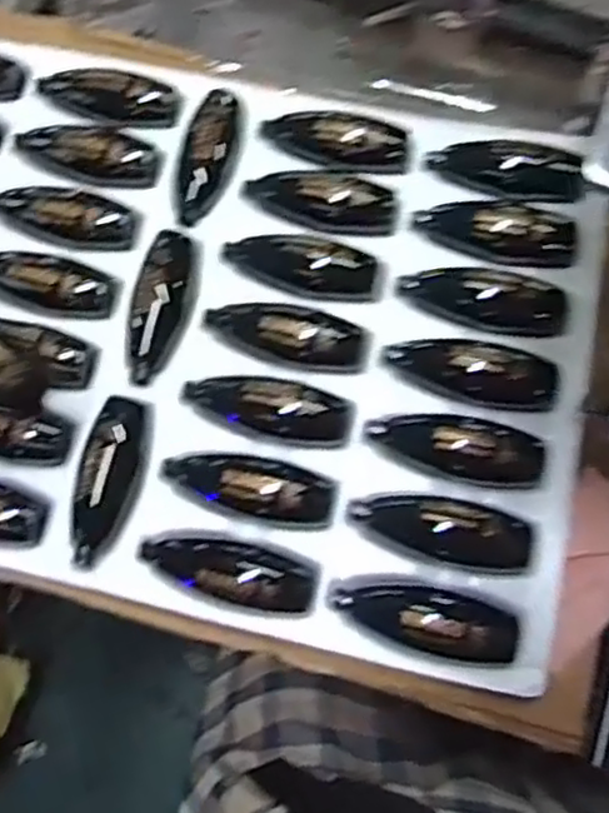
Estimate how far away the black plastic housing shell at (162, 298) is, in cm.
52.2
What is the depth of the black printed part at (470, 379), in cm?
49.7
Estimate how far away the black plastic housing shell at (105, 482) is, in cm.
49.2
